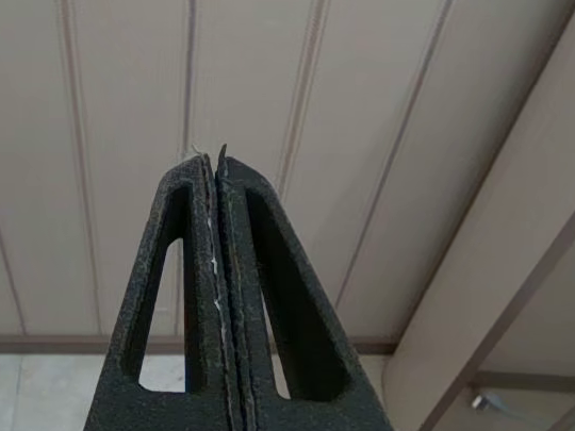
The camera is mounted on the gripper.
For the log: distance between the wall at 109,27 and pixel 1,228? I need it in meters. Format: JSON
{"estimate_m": 0.358}
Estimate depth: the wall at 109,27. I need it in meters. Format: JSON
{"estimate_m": 0.666}
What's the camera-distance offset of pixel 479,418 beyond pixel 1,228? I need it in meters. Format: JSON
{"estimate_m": 0.297}
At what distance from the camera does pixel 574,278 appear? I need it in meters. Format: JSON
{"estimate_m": 0.997}
